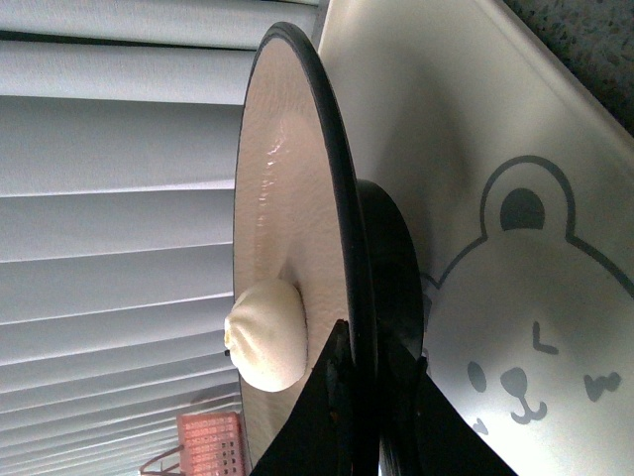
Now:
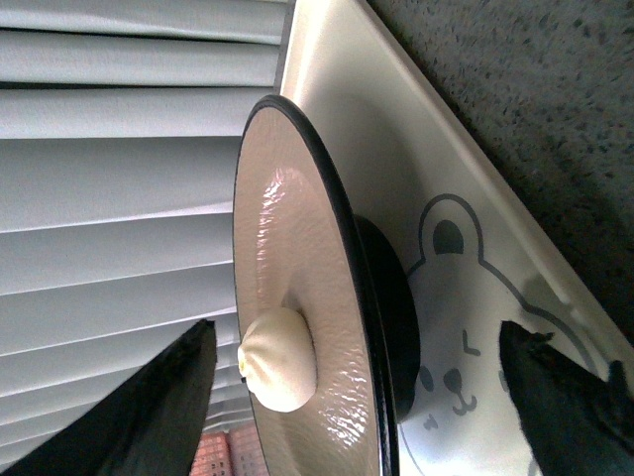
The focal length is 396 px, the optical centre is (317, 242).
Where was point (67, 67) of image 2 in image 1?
[70, 14]
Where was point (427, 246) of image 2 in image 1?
[491, 221]
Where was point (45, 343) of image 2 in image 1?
[41, 318]
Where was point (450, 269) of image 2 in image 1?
[522, 248]
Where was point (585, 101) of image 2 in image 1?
out of view
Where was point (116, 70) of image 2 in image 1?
[124, 21]
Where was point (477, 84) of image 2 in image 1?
[584, 13]
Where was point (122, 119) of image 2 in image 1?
[129, 78]
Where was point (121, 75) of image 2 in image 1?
[129, 28]
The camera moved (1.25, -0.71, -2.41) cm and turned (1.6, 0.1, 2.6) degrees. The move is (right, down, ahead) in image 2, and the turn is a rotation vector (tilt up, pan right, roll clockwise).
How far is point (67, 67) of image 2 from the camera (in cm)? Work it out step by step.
In image 1: (70, 14)
Lens distortion: small
With the camera's turn undone = (70, 14) rotated by (-1.6, -0.1, -2.6) degrees = (63, 39)
Shift in y = 39 - 67 = -28 px
Pixels from centre = 39 - 242 = -203 px
Depth = (focal length * move down - pixels from centre * move ahead) / shift = (396 * (-0.71) - (-203) * (-2.41)) / (-28) = (-281.16 - 489.23) / (-28) = -770.39 / (-28) = 27.5 cm
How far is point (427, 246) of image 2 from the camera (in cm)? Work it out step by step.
In image 1: (491, 221)
Lens distortion: small
With the camera's turn undone = (491, 221) rotated by (-1.6, -0.1, -2.6) degrees = (489, 224)
Shift in x = 489 - 427 = 62 px
Pixels from centre = 489 - 317 = 172 px
Depth = (focal length * move right - pixels from centre * move ahead) / shift = (396 * 1.25 - 172 * (-2.41)) / 62 = (495 - (-414.52)) / 62 = 909.52 / 62 = 14.7 cm
